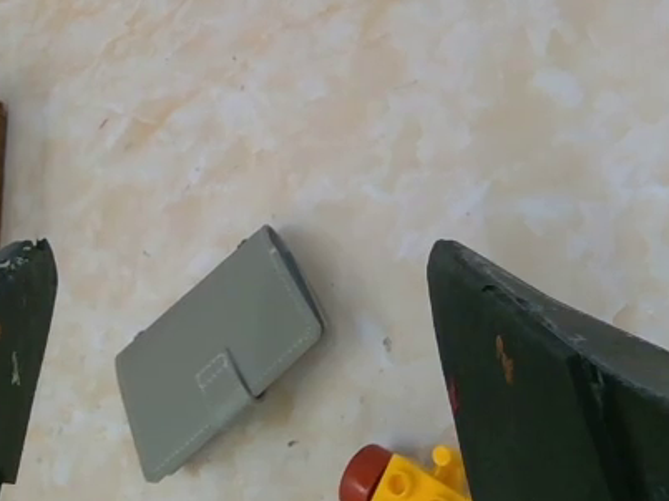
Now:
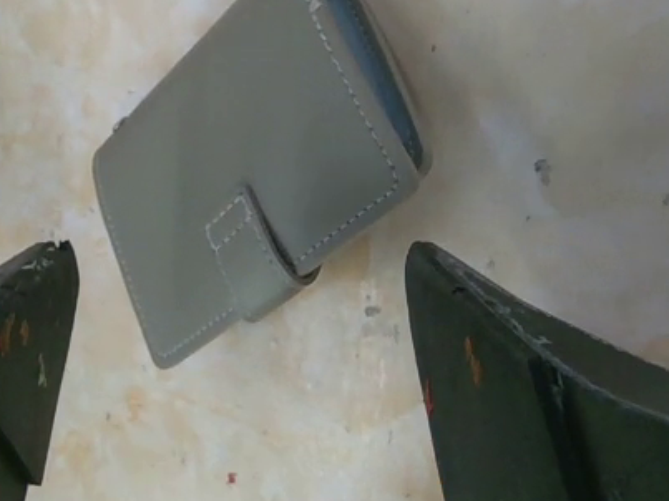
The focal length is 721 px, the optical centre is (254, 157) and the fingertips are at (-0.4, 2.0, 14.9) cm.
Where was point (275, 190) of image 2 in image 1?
[242, 348]
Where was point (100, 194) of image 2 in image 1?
[120, 381]
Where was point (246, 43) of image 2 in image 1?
[232, 274]
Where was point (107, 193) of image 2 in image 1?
[125, 378]
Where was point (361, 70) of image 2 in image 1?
[295, 285]
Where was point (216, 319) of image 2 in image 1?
[197, 434]
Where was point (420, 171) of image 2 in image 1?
[324, 335]
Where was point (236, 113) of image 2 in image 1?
[222, 311]
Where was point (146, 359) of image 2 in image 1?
[134, 489]
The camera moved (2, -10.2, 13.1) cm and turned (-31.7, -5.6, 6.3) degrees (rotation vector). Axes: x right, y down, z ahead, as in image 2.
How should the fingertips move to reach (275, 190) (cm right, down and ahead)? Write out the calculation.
Match in image 1: (242, 348)
Lens distortion: small
Corrected for the turn = (242, 348) rotated by (31.7, 5.6, -6.3) degrees = (313, -65)
Shift in y = -65 - 190 = -255 px
Pixels from centre = -65 - 157 = -222 px
Depth = (focal length × move down - pixels from centre × move ahead) / shift = (721 × (-10.2) - (-222) × 13.1) / (-255) = (-7354.2 - (-2908.2)) / (-255) = -4446 / (-255) = 17.4 cm
Right of the camera = (x - centre x) × depth / focal length = (275 - 254) × 17.4 / 721 = 0.5 cm
Down from the camera = (y - centre y) × depth / focal length = (190 - 157) × 17.4 / 721 = 0.8 cm
Offset = (right, down, depth) - fingertips = (0.5, 0.8, 17.4) - (-0.4, 2.0, 14.9) = (0.9, -1.2, 2.5) cm
Is that point where the fingertips would close? no
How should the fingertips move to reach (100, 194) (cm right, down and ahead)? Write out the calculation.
Match in image 1: (120, 381)
Lens distortion: small
Corrected for the turn = (120, 381) rotated by (31.7, 5.6, -6.3) degrees = (198, -19)
Shift in y = -19 - 194 = -213 px
Pixels from centre = -19 - 157 = -176 px
Depth = (focal length × move down - pixels from centre × move ahead) / shift = (721 × (-10.2) - (-176) × 13.1) / (-213) = (-7354.2 - (-2305.6)) / (-213) = -5048.6 / (-213) = 23.7 cm
Right of the camera = (x - centre x) × depth / focal length = (100 - 254) × 23.7 / 721 = -5.1 cm
Down from the camera = (y - centre y) × depth / focal length = (194 - 157) × 23.7 / 721 = 1.2 cm
Offset = (right, down, depth) - fingertips = (-5.1, 1.2, 23.7) - (-0.4, 2.0, 14.9) = (-4.7, -0.8, 8.8) cm
Is that point where the fingertips would close? no
